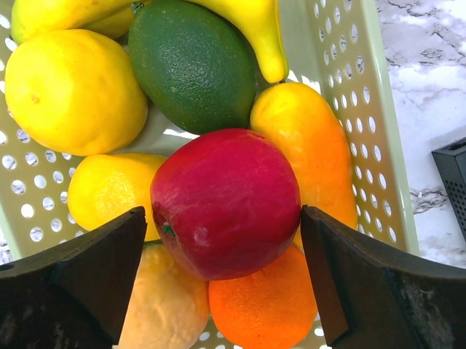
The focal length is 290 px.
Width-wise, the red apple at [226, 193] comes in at 7.0 cm.
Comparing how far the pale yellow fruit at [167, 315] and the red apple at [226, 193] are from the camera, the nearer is the red apple.
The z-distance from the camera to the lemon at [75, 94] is 14.9 cm.
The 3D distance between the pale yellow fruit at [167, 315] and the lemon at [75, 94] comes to 13.5 cm.
